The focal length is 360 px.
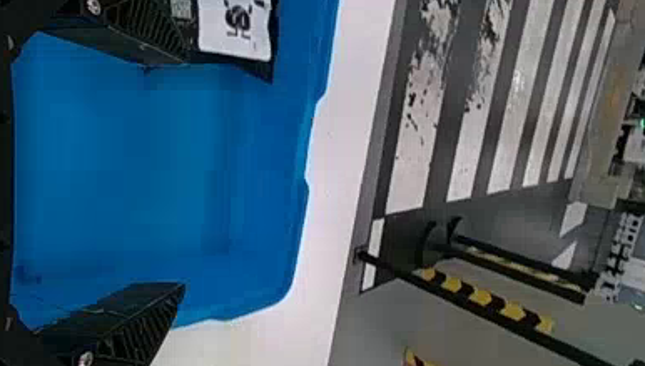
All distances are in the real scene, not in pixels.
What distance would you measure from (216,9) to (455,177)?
2499 mm

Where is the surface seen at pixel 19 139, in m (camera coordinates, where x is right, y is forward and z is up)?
(-0.203, 0.237, 0.029)

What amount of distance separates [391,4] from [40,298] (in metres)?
0.489

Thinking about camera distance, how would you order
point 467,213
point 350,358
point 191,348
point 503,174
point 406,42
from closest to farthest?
point 191,348
point 406,42
point 350,358
point 467,213
point 503,174

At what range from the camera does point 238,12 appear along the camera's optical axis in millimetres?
283

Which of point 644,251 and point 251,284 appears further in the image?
point 644,251

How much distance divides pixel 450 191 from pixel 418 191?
0.457 metres

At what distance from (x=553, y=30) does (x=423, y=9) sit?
2.237 m

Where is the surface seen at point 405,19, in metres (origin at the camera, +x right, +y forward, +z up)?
(0.395, 1.726, 0.785)

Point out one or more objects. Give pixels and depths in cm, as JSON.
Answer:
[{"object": "packet", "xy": [234, 22], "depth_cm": 28.2}]

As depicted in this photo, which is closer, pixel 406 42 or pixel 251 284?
pixel 251 284

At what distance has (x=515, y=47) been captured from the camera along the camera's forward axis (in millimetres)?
2757

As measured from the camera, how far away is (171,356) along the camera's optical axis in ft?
1.211

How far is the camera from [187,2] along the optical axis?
0.845 feet

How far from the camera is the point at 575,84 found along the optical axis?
4307 mm

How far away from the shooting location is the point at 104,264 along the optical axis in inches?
11.76

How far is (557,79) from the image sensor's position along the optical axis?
12.199 ft

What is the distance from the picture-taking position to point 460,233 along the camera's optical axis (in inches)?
109.90
